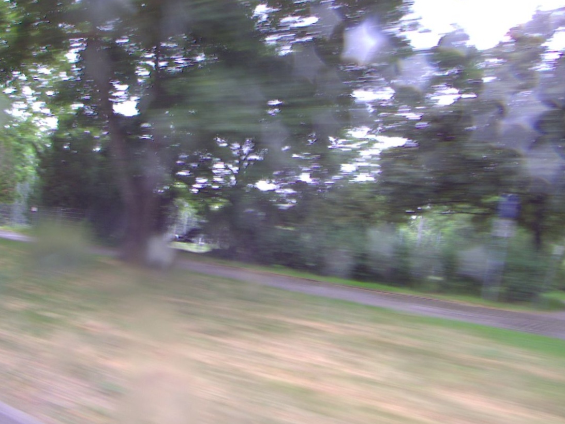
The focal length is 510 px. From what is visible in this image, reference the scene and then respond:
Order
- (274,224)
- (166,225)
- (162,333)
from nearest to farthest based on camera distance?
1. (162,333)
2. (166,225)
3. (274,224)

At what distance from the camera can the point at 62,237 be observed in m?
23.1

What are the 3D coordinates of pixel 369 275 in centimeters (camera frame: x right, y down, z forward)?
(265, 188, 1611)

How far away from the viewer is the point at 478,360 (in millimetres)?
5958

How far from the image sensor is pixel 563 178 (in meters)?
13.8

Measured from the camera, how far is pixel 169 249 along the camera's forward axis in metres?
21.0

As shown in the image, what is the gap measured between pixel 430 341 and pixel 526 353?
1.10 metres

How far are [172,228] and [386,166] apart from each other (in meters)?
8.92

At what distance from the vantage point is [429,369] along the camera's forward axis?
5453 mm

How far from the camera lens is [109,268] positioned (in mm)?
9944

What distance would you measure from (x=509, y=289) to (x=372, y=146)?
9621mm

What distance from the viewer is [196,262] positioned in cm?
1810

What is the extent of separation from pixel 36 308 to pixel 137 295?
5.01ft

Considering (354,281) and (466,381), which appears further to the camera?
(354,281)

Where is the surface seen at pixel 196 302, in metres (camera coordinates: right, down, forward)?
(-1.31, 1.33, 7.65)

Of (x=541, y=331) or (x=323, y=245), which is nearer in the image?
(x=541, y=331)

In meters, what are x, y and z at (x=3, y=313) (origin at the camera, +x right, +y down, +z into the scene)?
(-3.76, 1.31, 6.44)

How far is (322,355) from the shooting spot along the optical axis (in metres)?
5.62

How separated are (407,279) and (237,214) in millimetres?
7045

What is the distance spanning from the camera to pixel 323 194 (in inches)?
776

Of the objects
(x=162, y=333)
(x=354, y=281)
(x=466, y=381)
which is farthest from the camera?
(x=354, y=281)

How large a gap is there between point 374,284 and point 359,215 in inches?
170

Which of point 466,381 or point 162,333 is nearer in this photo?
point 466,381
